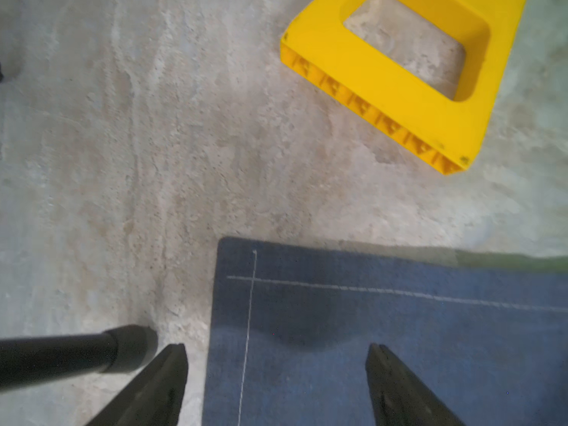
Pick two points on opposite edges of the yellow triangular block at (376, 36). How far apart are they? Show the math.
True size ≈ 8.8 cm
Edge pixels: (300, 13), (502, 75)
Size in the image = sqrt((502 - 300)^2 + (75 - 13)^2) = 211 px
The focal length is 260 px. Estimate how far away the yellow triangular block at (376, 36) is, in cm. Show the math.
Depth = focal length * true size / size in the image = 260 * 8.8 / 211 = 10.8 cm
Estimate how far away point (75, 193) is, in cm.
12.1
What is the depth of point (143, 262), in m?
0.120
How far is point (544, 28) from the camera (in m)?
0.118
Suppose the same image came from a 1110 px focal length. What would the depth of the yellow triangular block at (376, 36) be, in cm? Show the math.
Depth = focal length * true size / size in the image = 1110 * 8.8 / 211 = 46.3 cm
